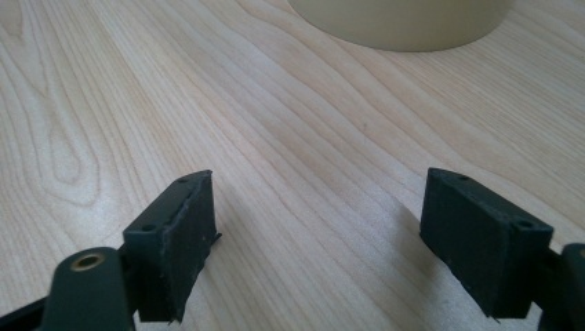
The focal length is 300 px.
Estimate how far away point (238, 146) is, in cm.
12.2
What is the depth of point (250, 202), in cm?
11.0
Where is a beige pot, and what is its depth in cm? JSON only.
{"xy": [404, 25], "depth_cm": 13.9}
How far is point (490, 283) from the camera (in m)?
0.062
